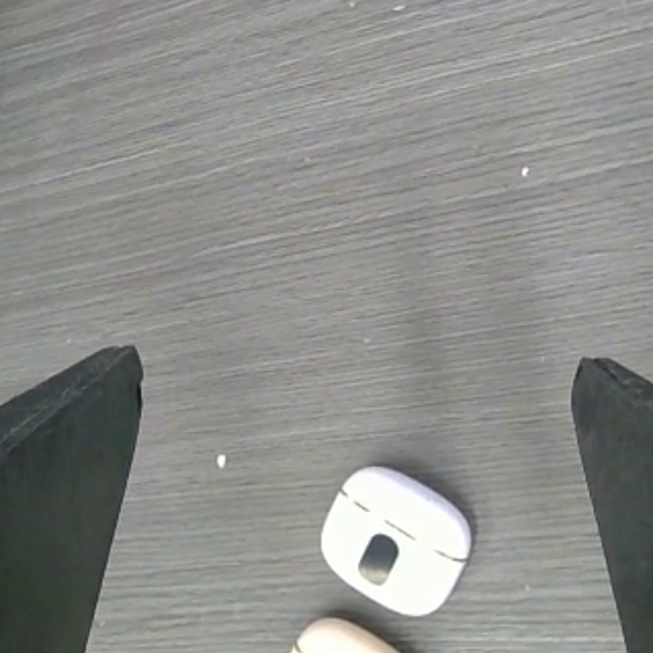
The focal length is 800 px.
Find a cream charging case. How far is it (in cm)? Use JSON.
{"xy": [398, 543], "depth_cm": 28.7}
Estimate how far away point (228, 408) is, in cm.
34.0
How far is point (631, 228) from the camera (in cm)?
29.8
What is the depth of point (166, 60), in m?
0.371
